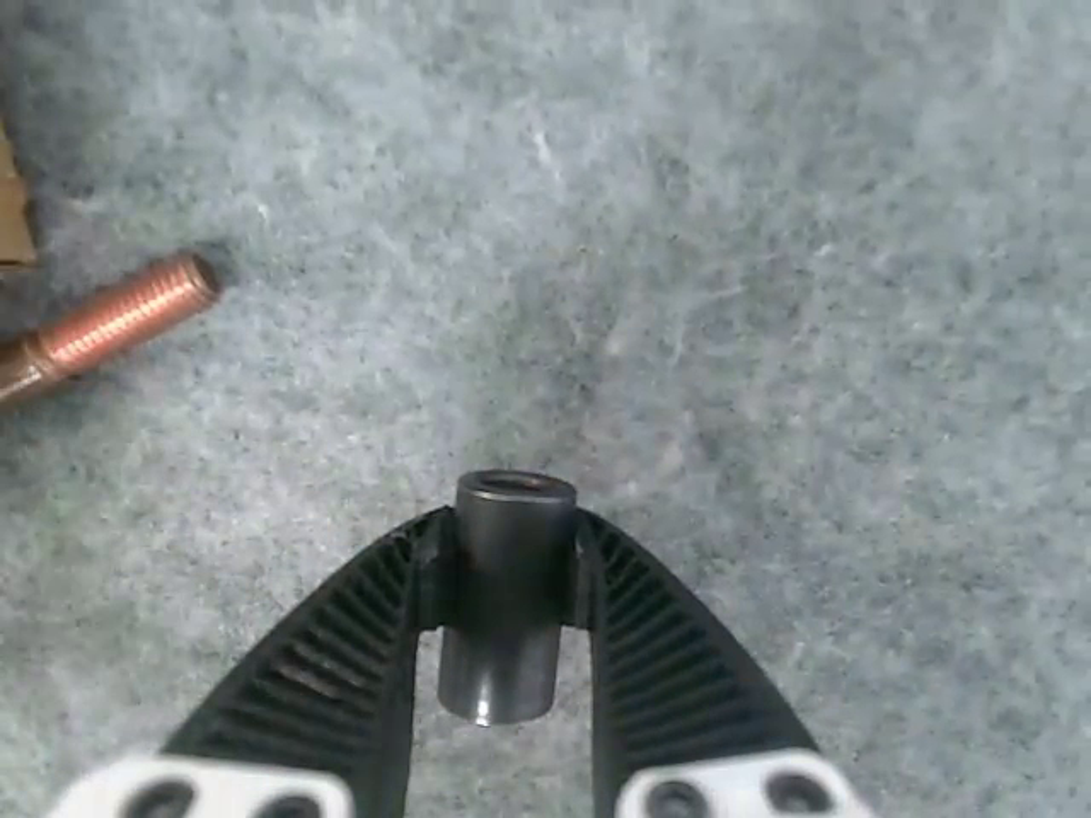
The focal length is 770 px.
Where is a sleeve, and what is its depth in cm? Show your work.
Pixel: (507, 588)
Edges: (499, 722), (523, 471)
Apparent size = √((523 − 499)² + (722 − 471)²) = 252 px
True size ≈ 3.9 cm
Depth = focal length × true size ÷ apparent size = 770 × 3.9 ÷ 252 = 11.9 cm
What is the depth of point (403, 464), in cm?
14.1
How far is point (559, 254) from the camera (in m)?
0.13
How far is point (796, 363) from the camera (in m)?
0.14
